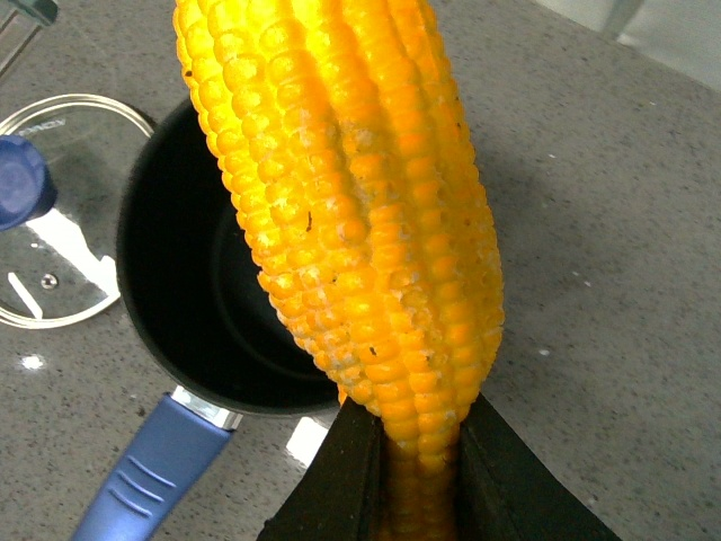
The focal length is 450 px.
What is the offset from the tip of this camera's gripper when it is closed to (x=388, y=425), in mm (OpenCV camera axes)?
(-3, 3, -23)

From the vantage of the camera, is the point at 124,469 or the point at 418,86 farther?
the point at 124,469

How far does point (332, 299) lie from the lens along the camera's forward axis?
0.073 meters

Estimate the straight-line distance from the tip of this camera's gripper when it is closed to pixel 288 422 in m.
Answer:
0.187

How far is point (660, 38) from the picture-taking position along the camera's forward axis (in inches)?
10.83

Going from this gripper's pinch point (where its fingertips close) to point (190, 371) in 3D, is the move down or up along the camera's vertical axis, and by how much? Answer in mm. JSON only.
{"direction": "down", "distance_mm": 21}

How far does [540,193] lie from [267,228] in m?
0.238

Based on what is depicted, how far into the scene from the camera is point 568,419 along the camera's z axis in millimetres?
249

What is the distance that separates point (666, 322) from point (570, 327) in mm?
52

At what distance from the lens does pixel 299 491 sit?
6.4 centimetres

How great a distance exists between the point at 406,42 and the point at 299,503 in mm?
70

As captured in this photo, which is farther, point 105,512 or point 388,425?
point 105,512

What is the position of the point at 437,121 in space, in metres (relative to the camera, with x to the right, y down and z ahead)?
(0.012, -0.025, 0.072)

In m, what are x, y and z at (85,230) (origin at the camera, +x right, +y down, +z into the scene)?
(-0.193, -0.032, 0.312)

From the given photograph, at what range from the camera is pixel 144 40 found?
0.336 metres

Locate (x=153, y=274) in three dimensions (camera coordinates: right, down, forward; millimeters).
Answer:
(-106, -1, 229)

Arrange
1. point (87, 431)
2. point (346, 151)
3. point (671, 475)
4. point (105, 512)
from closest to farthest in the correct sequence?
point (346, 151), point (105, 512), point (671, 475), point (87, 431)

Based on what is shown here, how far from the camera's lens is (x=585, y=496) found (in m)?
0.241

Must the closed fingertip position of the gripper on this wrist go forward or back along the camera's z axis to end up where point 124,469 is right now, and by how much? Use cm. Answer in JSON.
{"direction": "forward", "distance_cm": 8.6}

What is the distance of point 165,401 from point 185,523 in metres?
0.114

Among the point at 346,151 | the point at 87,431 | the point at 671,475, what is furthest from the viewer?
the point at 87,431

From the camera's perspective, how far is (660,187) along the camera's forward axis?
0.865 feet

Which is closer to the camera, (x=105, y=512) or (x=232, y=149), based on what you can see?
(x=232, y=149)

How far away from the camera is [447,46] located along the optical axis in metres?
0.300

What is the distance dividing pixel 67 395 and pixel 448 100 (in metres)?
0.322

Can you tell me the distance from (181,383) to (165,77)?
243mm

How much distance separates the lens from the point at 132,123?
32.0 cm
